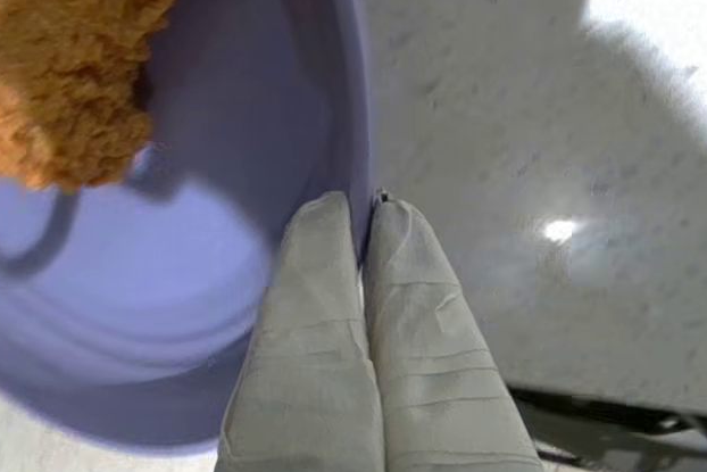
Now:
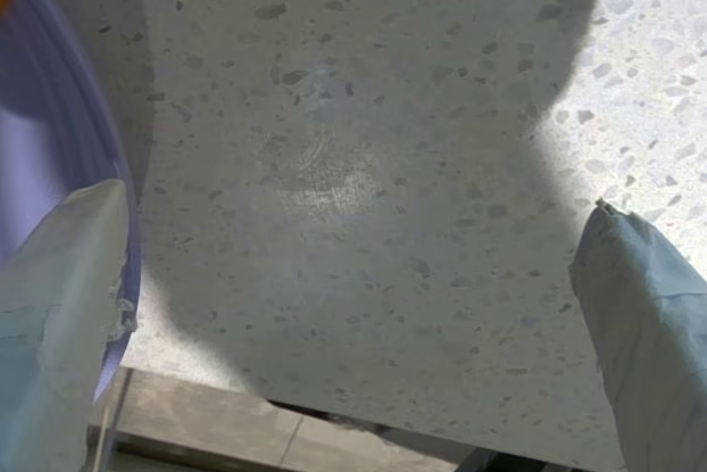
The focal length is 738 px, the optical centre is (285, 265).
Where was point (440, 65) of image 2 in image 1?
[548, 53]
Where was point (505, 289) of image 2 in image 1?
[660, 242]
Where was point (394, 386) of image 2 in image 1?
[577, 351]
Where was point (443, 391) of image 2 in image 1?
[626, 352]
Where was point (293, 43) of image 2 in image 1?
[424, 61]
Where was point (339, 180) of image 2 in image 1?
[484, 166]
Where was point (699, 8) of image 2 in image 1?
out of view
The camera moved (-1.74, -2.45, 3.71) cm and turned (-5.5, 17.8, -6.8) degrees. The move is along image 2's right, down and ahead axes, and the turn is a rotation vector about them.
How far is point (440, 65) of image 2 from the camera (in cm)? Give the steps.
Same point in image 1: (548, 53)
Lens distortion: small
Corrected for the turn = (548, 53) rotated by (5.5, -17.8, 6.8) degrees = (339, 9)
Parallax in x = 339 − 440 = -101 px
Pixels from centre = 339 − 285 = 54 px
Depth = (focal length × move right − pixels from centre × move ahead) ÷ parallax = (738 × (-1.74) − 54 × 3.71) ÷ (-101) = (-1284.12 − 200.34) ÷ (-101) = -1484.46 ÷ (-101) = 14.7 cm
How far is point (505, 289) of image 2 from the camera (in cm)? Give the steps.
Same point in image 1: (660, 242)
Lens distortion: small
Corrected for the turn = (660, 242) rotated by (5.5, -17.8, 6.8) degrees = (409, 204)
Parallax in x = 409 − 505 = -96 px
Pixels from centre = 409 − 285 = 124 px
Depth = (focal length × move right − pixels from centre × move ahead) ÷ parallax = (738 × (-1.74) − 124 × 3.71) ÷ (-96) = (-1284.12 − 460.04) ÷ (-96) = -1744.16 ÷ (-96) = 18.2 cm
